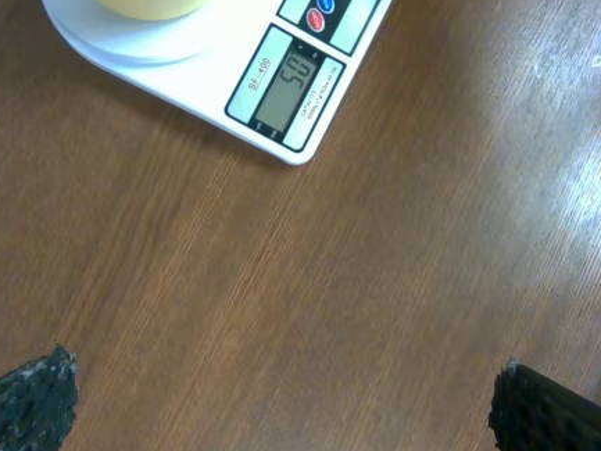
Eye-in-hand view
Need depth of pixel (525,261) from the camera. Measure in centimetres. 30.2
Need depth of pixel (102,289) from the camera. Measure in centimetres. 28.8
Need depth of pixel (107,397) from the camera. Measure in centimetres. 28.0
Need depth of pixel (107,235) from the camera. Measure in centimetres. 29.1
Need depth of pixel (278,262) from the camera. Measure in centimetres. 29.4
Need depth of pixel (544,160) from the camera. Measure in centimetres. 31.0
